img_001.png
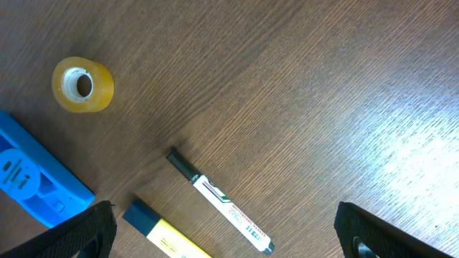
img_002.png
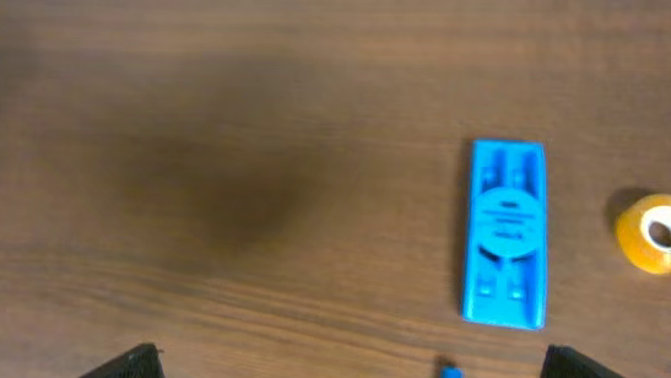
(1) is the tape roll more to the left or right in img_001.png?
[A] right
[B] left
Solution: [B]
